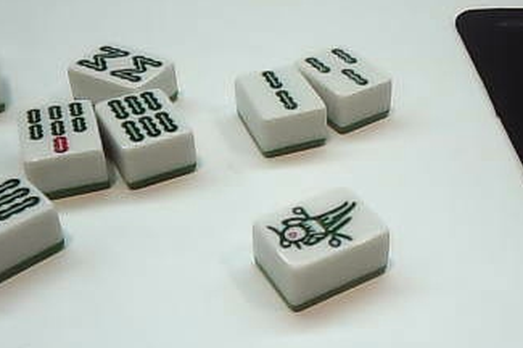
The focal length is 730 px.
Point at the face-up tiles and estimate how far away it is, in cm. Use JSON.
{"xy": [110, 132], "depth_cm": 32.0}
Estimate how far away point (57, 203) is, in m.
0.315
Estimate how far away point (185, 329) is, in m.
0.261
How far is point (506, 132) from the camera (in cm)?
36.0
